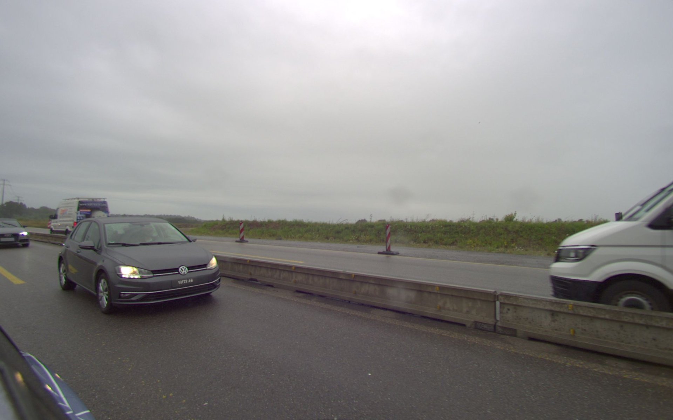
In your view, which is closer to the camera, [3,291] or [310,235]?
[3,291]

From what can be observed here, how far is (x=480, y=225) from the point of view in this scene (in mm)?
20915

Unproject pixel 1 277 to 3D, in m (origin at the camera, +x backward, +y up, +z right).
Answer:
(-8.69, -1.67, -8.20)

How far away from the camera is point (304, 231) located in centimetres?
2875

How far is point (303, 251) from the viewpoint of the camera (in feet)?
50.0

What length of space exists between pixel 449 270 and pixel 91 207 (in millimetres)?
19149

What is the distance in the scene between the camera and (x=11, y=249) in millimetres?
16786

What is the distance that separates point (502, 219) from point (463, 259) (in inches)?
455

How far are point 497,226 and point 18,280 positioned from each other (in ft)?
67.5

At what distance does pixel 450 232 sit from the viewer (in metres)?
21.1

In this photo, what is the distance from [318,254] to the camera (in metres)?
14.0

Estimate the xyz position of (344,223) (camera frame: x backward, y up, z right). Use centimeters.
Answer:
(-3296, -133, 124)

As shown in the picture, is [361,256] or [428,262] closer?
[428,262]

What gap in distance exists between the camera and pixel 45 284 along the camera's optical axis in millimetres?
7728

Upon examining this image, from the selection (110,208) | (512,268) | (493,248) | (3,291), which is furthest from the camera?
(110,208)

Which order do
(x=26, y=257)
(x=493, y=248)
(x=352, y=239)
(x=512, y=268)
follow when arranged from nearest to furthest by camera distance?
(x=512, y=268) → (x=26, y=257) → (x=493, y=248) → (x=352, y=239)

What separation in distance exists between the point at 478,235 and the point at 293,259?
39.5 ft

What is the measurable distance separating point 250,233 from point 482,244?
68.2ft

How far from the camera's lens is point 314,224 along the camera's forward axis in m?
31.3

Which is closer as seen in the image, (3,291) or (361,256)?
(3,291)

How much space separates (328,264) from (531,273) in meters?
5.62

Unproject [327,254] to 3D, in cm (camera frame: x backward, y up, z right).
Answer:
(-1398, -180, -17)

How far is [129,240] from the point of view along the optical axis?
7.50 m
